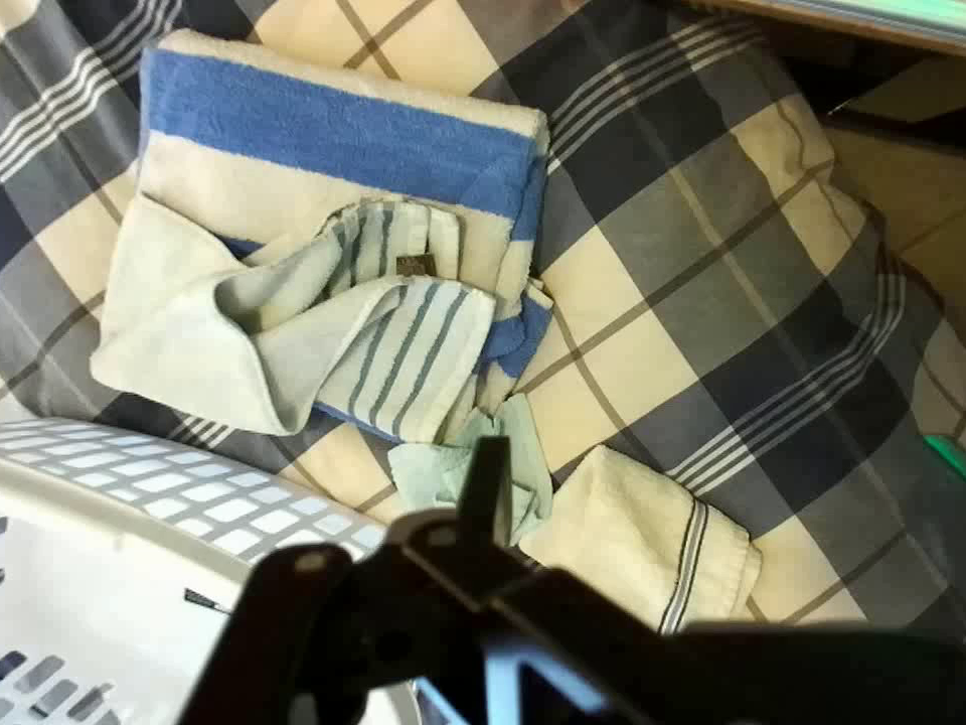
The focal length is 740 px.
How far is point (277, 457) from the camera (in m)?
0.746
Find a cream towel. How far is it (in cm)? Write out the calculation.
Position in the image: (620, 528)
Edge pixels: (557, 492), (749, 605)
Size in pixels = sqrt((749 - 557)**2 + (605 - 492)**2) = 223 px
True size ~ 19.8 cm
Distance from the camera = focal length * true size / size in pixels = 740 * 19.8 / 223 = 65.7 cm
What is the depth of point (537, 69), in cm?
61.3
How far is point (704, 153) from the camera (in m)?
0.639
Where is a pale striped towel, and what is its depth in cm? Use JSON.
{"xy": [185, 342], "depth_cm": 62.6}
